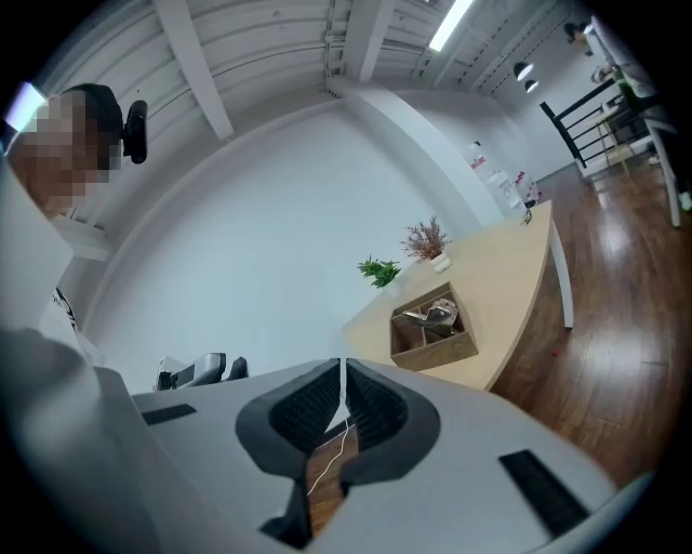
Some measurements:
What's the depth of the box in this frame? Measure in centimetres. Don't guess: give "NOT_FOUND" if it isn't shown. Estimated at 28.9 centimeters.
If you measured straight from the surface at (253, 159) to the surface at (473, 210) with a ruler, what would you get? Measure in centimetres. 199.2 centimeters or so.
Could you estimate how far the surface at (439, 165) is from the camera? Measure in centimetres. It's 114.2 centimeters away.
